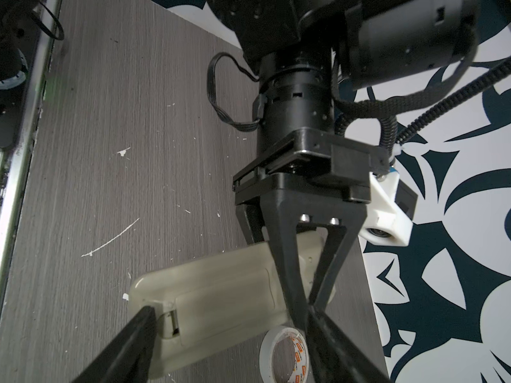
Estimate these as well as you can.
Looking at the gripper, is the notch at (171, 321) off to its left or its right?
Left.

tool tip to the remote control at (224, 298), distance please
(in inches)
1.0in.

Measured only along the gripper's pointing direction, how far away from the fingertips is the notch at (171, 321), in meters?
0.009m.

